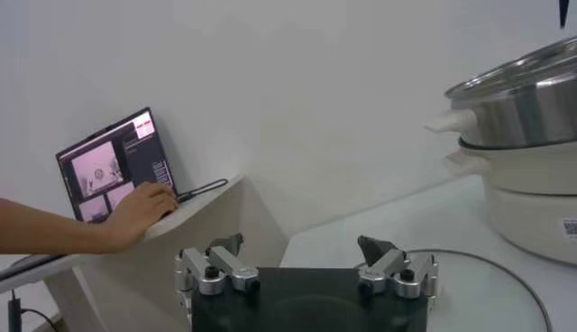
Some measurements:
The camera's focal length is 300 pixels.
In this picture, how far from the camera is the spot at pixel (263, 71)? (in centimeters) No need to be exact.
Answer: 74
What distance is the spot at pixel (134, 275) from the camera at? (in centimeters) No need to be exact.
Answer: 92
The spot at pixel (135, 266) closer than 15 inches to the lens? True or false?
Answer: false
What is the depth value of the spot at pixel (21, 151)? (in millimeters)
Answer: 972
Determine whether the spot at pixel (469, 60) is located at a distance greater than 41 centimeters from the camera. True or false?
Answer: true
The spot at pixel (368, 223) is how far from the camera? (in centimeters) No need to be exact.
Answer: 66
